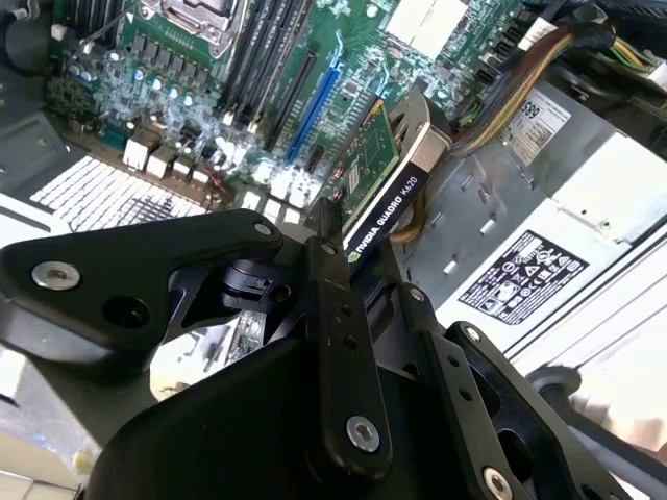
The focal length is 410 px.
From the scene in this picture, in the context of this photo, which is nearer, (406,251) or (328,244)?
(328,244)

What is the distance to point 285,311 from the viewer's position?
0.377ft

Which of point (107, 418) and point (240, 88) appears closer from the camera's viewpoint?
point (107, 418)

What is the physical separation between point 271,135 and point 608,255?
0.262m

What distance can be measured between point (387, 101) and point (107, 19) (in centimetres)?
22.5

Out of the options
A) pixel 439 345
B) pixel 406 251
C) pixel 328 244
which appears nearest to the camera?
pixel 439 345

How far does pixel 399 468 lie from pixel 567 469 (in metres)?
0.037

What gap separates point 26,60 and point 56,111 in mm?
56

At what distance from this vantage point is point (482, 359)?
10.8 centimetres

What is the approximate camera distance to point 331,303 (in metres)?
0.094

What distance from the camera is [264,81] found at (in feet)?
1.088

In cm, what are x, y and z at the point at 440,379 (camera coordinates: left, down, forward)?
(-2.3, 2.7, 8.6)

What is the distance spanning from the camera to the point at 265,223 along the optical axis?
0.112 m

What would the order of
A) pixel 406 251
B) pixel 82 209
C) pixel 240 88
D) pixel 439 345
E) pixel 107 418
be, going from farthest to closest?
1. pixel 406 251
2. pixel 240 88
3. pixel 82 209
4. pixel 439 345
5. pixel 107 418

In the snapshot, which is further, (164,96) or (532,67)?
(164,96)

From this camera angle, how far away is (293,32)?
1.016 feet

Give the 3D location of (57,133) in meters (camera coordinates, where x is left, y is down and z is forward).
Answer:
(0.227, -0.095, 0.337)

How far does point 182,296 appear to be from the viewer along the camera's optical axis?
9.3 cm

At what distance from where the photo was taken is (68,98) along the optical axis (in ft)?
1.142

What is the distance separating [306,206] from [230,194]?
7.2 centimetres

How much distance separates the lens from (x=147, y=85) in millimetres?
339

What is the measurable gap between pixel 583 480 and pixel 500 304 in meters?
0.202

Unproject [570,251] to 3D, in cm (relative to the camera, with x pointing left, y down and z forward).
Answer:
(-14.2, 0.1, 24.3)
